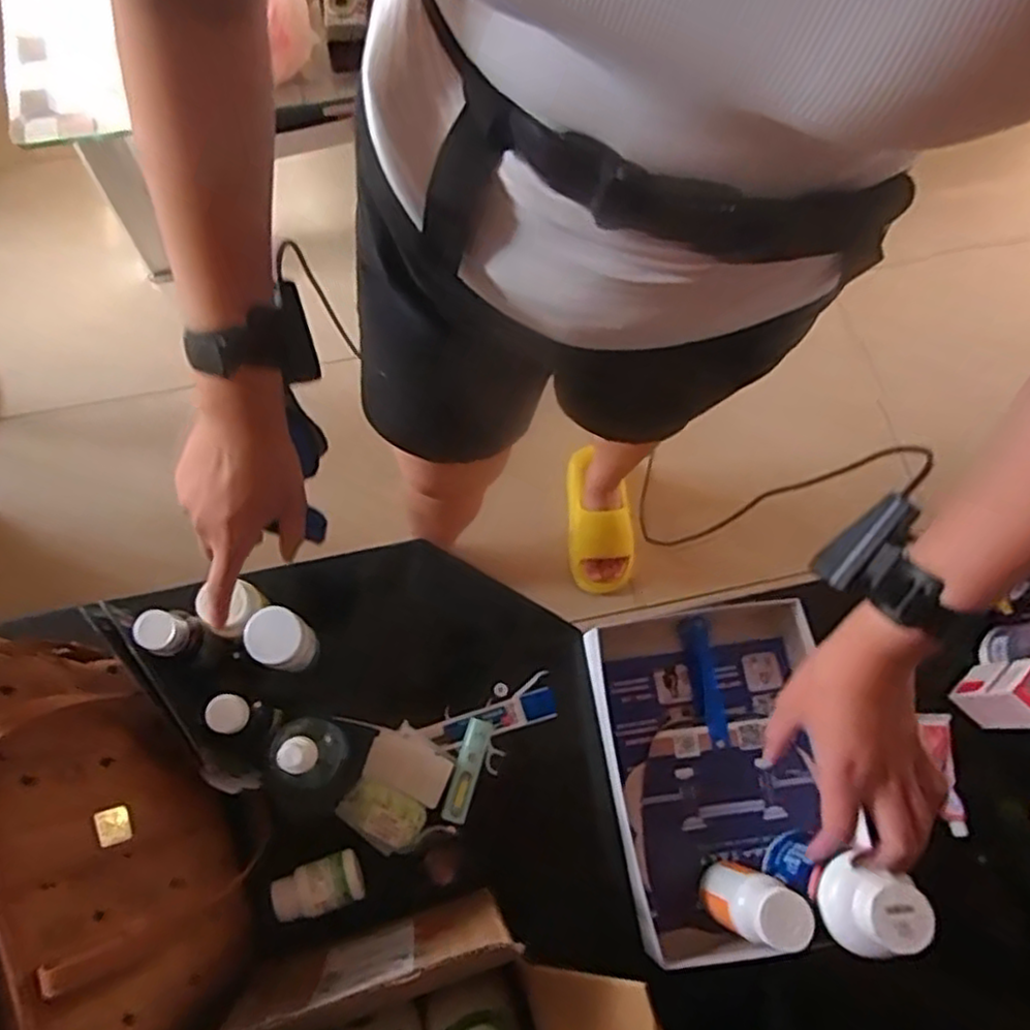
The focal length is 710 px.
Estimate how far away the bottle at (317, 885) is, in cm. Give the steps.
Edges: (270, 906), (362, 871)
Real size ≈ 8.3 cm
Size in the image = sqrt((362 - 270)^2 + (906 - 871)^2) = 98 px
Depth = focal length * real size / size in the image = 710 * 8.3 / 98 = 60.1 cm
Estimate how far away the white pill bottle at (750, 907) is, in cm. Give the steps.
Edges: (701, 880), (813, 936)
Real size ≈ 10.3 cm
Size in the image = sqrt((813 - 701)^2 + (936 - 880)^2) = 125 px
Depth = focal length * real size / size in the image = 710 * 10.3 / 125 = 58.5 cm
